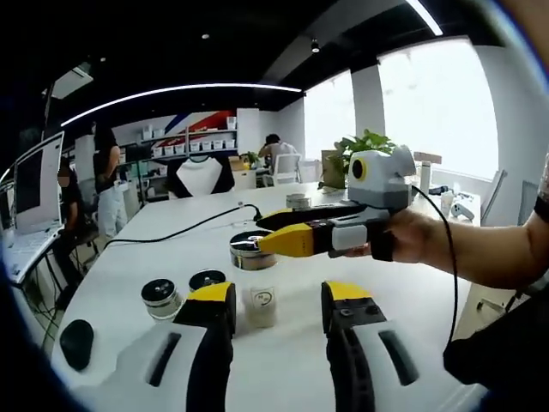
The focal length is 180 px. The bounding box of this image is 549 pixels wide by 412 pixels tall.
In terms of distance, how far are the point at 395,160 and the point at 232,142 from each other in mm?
5126

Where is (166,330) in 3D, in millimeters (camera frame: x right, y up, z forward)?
(-48, -53, 51)

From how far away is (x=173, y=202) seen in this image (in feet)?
2.933

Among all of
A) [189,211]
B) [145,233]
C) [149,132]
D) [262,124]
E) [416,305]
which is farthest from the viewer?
[262,124]

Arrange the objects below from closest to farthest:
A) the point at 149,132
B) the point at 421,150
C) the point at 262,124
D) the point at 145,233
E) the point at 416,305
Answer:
1. the point at 416,305
2. the point at 145,233
3. the point at 421,150
4. the point at 149,132
5. the point at 262,124

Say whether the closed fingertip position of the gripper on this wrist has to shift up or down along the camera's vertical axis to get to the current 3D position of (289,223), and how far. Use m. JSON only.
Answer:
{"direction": "up", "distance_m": 0.027}

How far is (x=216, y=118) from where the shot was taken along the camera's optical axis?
4637 mm

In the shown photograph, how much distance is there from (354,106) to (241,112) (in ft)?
11.256

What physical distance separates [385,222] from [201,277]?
0.660 ft

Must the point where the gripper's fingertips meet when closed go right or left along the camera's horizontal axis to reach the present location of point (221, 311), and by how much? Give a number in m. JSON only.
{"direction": "left", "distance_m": 0.027}

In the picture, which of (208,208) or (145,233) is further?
(208,208)

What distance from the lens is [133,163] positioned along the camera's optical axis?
273.9cm

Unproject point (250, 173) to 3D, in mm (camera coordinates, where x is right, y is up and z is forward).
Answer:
(-491, 503, 2889)

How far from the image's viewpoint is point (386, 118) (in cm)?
214.9

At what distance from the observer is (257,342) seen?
6.74 inches

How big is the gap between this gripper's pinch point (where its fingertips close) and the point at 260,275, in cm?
6.1

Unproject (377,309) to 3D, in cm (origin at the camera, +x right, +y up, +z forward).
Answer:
(4.8, -5.2, 7.0)

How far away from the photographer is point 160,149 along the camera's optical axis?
403.5cm

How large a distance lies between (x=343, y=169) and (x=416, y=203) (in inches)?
17.73

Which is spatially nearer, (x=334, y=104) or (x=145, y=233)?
(x=145, y=233)

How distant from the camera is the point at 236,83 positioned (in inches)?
118.18

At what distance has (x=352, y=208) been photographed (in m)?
0.201

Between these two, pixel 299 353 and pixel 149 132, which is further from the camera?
pixel 149 132

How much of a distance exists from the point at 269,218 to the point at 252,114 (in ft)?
17.981

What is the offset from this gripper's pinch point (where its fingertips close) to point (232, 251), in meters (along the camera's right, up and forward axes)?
(-0.046, 0.002, 0.051)

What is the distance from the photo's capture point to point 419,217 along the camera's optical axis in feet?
0.546

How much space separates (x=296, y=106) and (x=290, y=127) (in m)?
0.639
